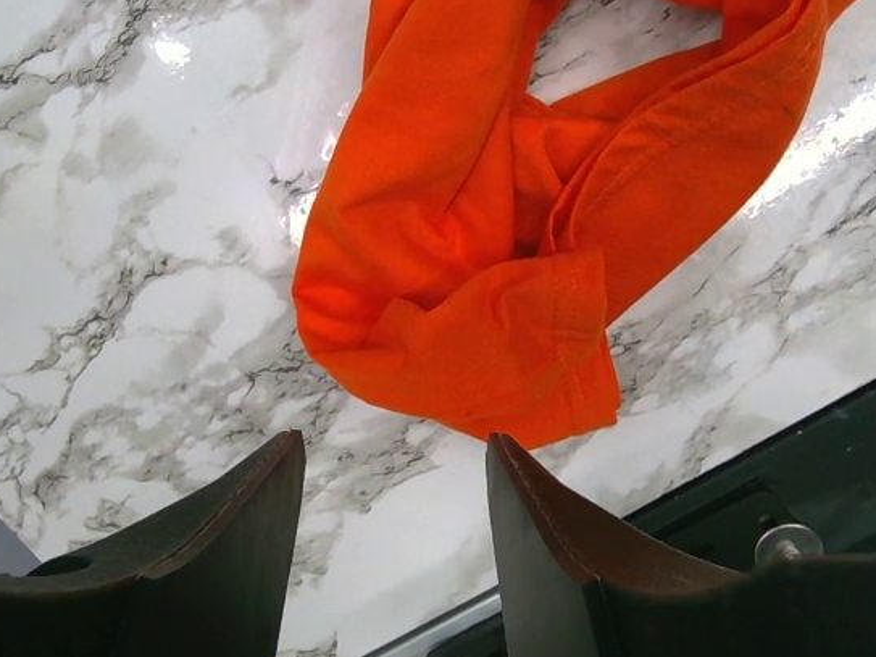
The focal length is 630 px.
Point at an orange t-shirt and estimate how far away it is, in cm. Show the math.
Position in the image: (489, 221)
Endpoints: (351, 115), (727, 217)
Apparent size = sqrt((727 - 351)^2 + (217 - 115)^2) = 390 px
Real size ≈ 13.9 cm
Distance = focal length * real size / apparent size = 630 * 13.9 / 390 = 22.5 cm
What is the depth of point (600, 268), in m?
0.214
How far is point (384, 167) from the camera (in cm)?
21.7
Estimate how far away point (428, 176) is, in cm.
22.2
